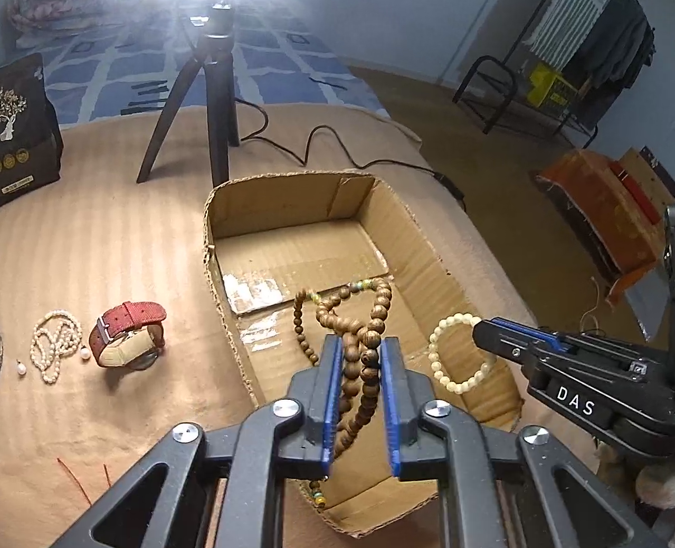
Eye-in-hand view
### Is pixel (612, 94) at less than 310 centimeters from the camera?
Yes.

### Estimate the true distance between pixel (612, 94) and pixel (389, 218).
2348 millimeters.

